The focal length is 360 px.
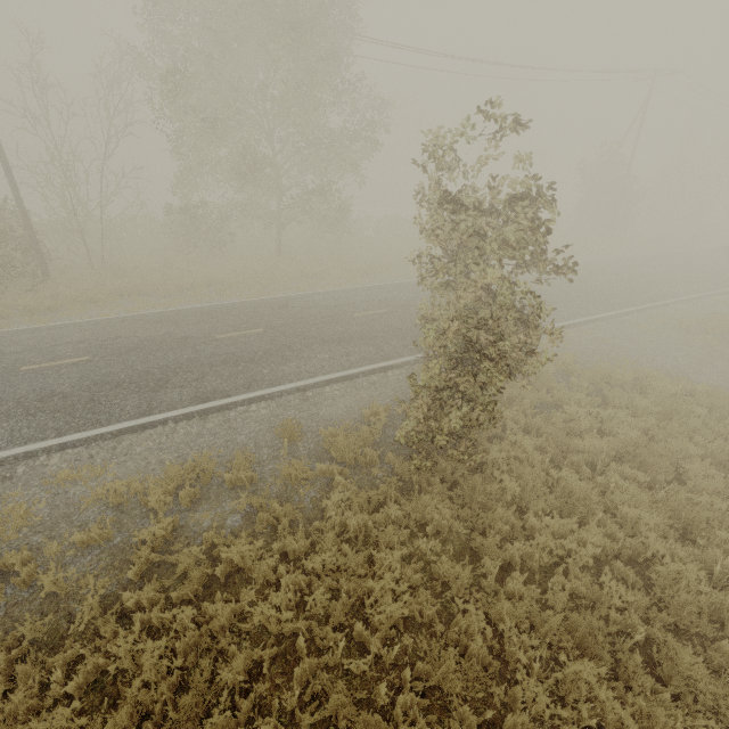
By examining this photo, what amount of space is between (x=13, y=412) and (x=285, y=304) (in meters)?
8.91

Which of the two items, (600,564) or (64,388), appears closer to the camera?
(600,564)

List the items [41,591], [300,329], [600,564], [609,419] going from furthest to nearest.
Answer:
[300,329], [609,419], [600,564], [41,591]

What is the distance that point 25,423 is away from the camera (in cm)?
793

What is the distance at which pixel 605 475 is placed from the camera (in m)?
7.66

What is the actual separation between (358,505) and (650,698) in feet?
14.4

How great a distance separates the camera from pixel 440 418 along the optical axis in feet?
21.3

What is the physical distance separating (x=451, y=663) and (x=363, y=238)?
2831cm

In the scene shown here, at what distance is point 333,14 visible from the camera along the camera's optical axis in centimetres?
1686

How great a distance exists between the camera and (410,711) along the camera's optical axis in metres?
4.30

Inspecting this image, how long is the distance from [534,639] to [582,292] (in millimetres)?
16985

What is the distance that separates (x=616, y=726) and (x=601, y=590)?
1620 mm

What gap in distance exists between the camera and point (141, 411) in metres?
8.48

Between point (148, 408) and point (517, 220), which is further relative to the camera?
point (148, 408)

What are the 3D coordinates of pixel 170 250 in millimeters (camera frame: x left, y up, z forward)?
(11605, 6841, 21781)

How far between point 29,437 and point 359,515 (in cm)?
710

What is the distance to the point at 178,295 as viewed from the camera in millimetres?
16109

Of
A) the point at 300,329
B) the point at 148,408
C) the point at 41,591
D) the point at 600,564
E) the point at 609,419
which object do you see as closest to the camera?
the point at 41,591

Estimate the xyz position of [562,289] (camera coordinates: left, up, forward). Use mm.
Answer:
(-9785, 3694, 18047)

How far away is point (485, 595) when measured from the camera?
500cm

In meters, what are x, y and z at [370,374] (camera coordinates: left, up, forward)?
(-0.18, -0.28, 10.62)
